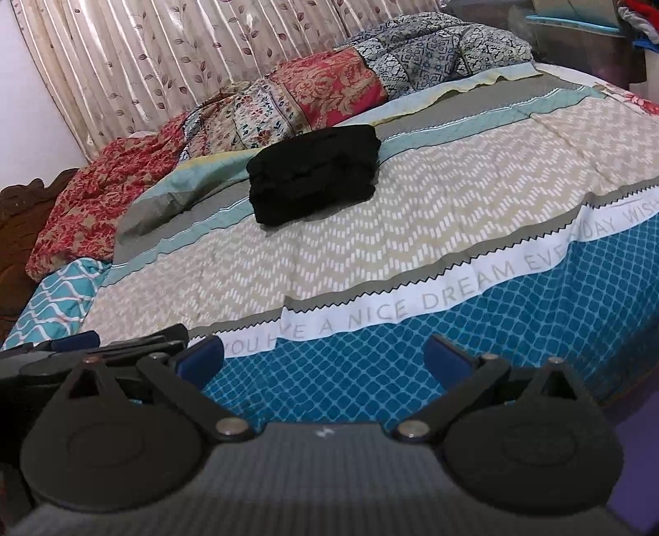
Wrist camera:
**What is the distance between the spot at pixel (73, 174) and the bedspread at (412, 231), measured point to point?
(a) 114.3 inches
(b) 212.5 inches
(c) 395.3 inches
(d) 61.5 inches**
(d) 61.5 inches

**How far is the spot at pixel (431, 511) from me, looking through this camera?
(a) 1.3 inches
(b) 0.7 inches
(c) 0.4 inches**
(a) 1.3 inches

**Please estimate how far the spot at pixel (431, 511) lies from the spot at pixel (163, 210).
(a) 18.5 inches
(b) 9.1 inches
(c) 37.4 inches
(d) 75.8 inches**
(c) 37.4 inches

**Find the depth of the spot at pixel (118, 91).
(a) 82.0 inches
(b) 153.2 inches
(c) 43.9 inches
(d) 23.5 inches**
(c) 43.9 inches

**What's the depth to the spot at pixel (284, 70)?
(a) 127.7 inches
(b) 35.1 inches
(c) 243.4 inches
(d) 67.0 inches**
(b) 35.1 inches

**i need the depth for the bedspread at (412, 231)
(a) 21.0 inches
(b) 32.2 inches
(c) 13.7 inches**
(c) 13.7 inches

